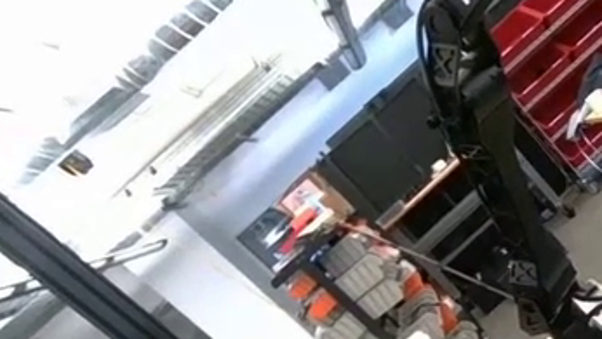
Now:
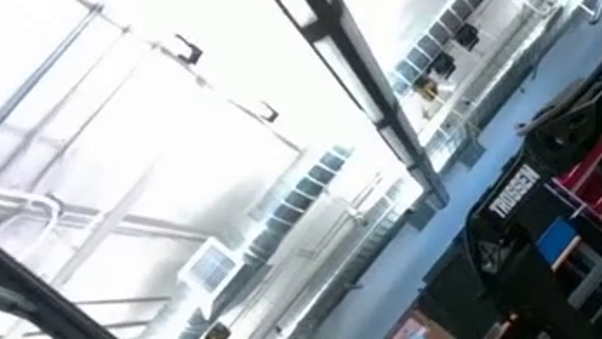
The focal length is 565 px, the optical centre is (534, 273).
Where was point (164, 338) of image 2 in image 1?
[8, 158]
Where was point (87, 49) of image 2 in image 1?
out of view
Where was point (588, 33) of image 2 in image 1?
out of view
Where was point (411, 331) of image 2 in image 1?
[306, 193]
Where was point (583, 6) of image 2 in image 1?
out of view
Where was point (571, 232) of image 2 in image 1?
hidden
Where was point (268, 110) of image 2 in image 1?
out of view
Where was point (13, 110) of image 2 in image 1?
out of view
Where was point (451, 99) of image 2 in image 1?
out of view
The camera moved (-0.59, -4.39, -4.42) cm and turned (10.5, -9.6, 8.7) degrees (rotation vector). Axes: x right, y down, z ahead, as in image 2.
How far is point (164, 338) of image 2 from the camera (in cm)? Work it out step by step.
Match in image 1: (8, 158)
Lens distortion: too large to triangulate
Estimated depth ≈ 384.8 cm
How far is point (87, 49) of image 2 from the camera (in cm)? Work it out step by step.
Match in image 1: out of view, so can't triangulate
Estimated depth ≈ 247.3 cm
